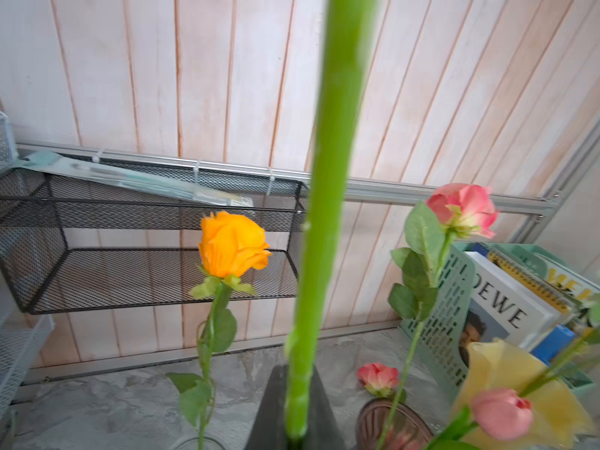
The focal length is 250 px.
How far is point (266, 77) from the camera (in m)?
0.362
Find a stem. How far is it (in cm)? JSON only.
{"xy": [321, 255], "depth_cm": 5.7}
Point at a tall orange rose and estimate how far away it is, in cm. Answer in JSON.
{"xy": [233, 244], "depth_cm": 22.1}
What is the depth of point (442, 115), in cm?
47.6
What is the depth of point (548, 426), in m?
0.331
